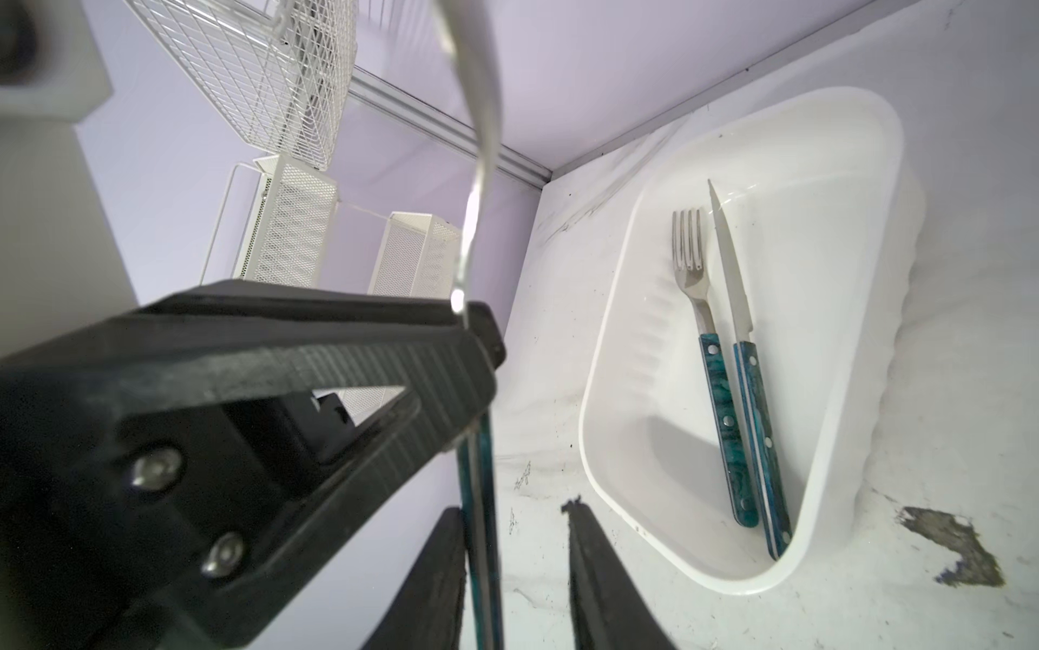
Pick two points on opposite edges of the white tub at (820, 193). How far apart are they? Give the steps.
True size ~ 24.3 cm
Opposite edges: (690, 577), (804, 94)
Size in pixels = sqrt((804 - 690)**2 + (577 - 94)**2) = 496 px
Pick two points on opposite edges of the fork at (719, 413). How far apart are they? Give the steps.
True size ~ 21.5 cm
Opposite edges: (681, 211), (741, 524)
Size in pixels = sqrt((741 - 681)**2 + (524 - 211)**2) = 319 px
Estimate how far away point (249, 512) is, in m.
0.08
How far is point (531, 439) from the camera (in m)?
0.47
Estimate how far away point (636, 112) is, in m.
0.44
